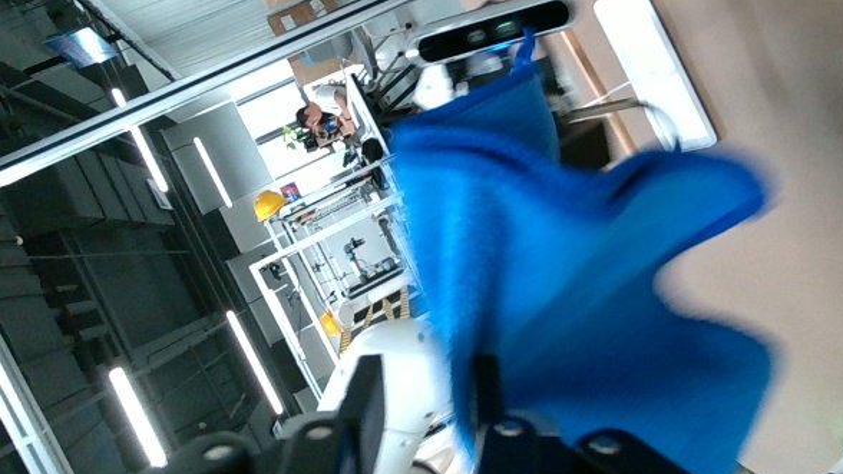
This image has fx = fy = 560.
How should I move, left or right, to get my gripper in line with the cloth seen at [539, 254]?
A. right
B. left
A. right
